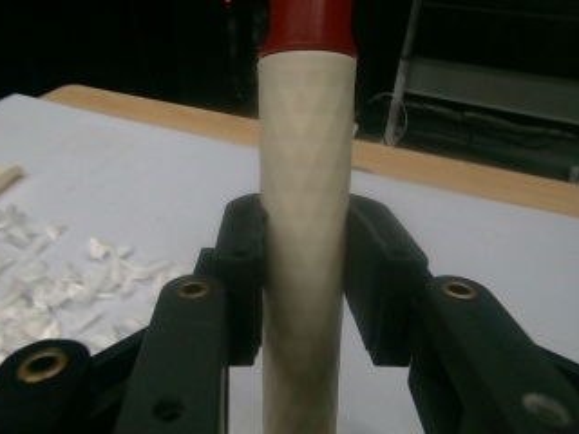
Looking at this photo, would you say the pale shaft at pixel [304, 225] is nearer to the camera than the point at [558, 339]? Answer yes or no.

yes

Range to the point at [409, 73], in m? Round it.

roughly 1.56 meters

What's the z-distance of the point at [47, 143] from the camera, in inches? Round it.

roughly 19 inches

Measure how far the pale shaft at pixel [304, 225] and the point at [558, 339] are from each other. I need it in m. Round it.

roughly 0.28 meters

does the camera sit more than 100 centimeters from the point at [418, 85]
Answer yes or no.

yes

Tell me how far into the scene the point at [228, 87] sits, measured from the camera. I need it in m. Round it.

roughly 1.83 meters

